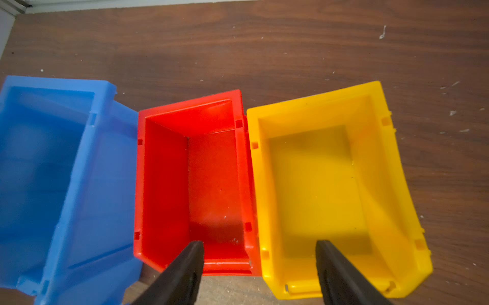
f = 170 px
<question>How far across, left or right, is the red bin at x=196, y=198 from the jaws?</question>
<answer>81 millimetres left</answer>
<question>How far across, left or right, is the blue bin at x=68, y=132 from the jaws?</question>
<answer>269 millimetres left</answer>
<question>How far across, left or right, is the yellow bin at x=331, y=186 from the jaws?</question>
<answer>98 millimetres right</answer>
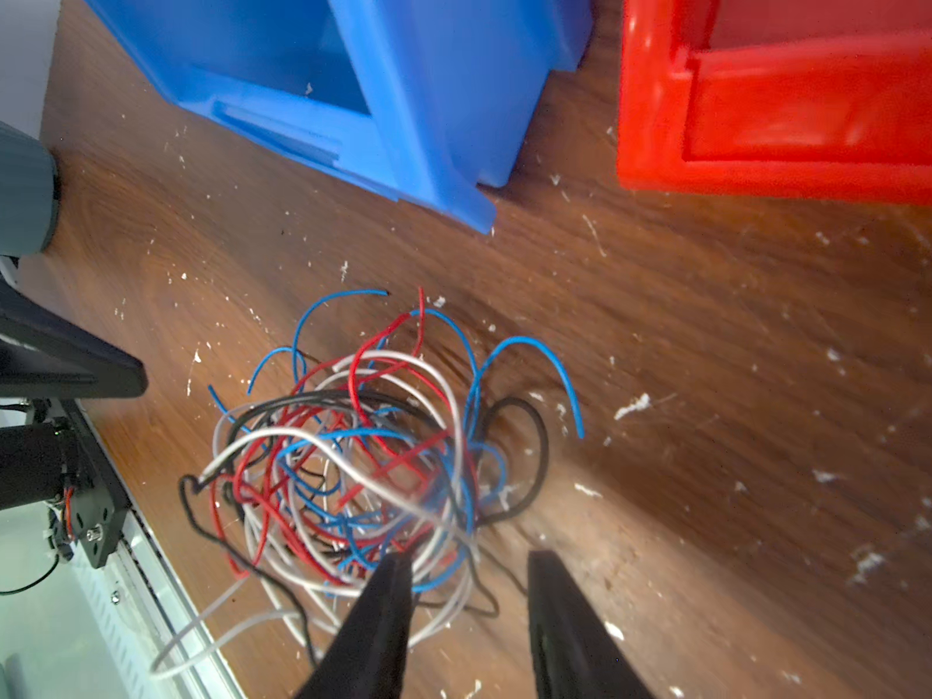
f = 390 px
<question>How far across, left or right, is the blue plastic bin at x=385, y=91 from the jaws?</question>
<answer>15 millimetres left</answer>
